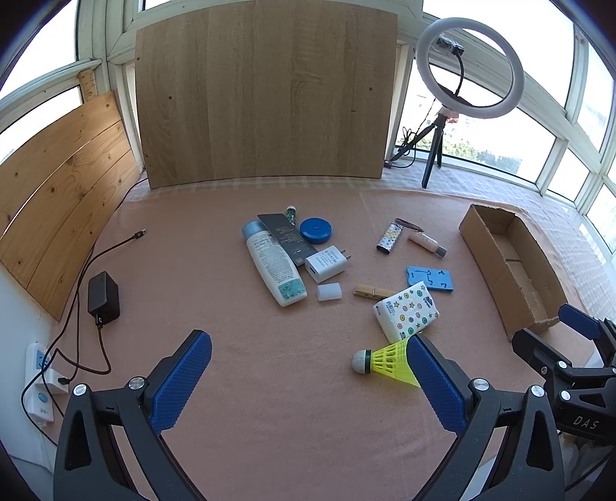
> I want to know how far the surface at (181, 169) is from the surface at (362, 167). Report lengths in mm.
approx. 409 mm
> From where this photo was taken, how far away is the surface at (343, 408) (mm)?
approx. 215 mm
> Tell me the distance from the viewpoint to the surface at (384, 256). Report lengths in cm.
approx. 35.6 cm
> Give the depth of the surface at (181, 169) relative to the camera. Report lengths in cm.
approx. 44.6 cm
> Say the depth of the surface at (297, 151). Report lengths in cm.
approx. 46.1 cm
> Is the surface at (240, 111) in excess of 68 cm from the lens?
no
